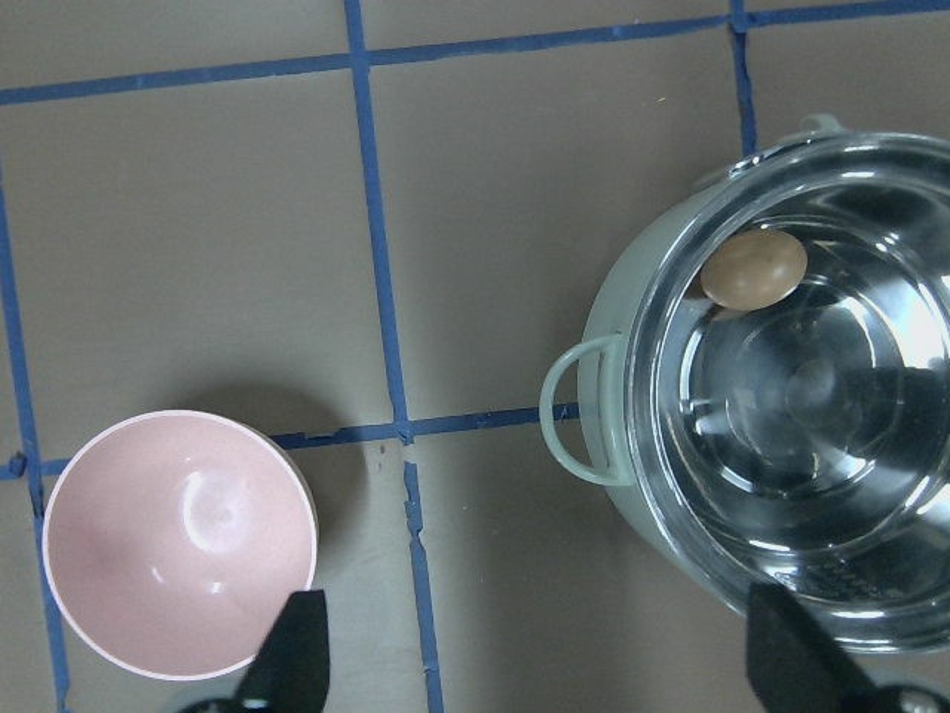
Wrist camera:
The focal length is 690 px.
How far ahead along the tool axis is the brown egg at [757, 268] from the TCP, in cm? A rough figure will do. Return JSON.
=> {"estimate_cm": 23}
